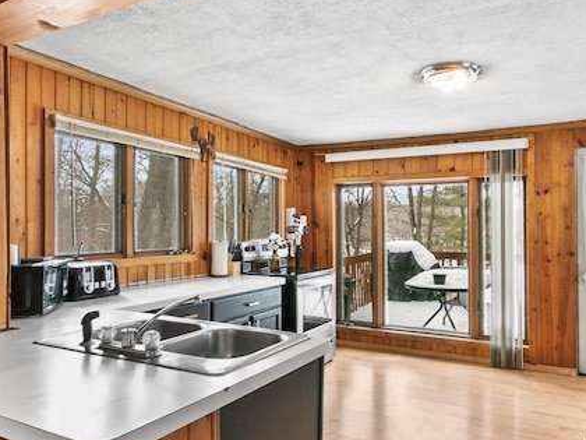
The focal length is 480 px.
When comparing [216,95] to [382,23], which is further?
[216,95]

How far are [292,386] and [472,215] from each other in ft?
11.8

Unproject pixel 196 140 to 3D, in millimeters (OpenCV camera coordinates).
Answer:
(-761, -632, 3851)

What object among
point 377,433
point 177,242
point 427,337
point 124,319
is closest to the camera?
point 124,319

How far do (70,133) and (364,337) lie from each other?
3.51 metres

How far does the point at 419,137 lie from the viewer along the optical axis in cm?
478

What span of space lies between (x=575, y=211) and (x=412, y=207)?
154 centimetres

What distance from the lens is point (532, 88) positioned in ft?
10.2

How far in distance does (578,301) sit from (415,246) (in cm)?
159

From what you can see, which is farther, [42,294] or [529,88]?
[529,88]

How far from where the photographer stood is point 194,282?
3.47 m

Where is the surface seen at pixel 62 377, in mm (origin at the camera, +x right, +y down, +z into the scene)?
(-626, 429, 1357)

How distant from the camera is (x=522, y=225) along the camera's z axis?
14.2 feet

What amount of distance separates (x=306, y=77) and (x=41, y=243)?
1.81 meters

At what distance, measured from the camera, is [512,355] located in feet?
14.1

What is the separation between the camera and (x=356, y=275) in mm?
5292

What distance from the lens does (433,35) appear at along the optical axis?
227 cm

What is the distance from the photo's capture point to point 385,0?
6.38ft

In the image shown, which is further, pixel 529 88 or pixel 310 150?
pixel 310 150

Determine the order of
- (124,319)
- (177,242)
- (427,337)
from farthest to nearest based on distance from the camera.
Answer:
1. (427,337)
2. (177,242)
3. (124,319)

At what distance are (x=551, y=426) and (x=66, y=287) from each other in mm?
3081

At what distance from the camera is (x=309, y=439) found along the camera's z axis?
1642 millimetres

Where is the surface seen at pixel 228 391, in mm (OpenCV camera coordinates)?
(-164, 440, 1253)
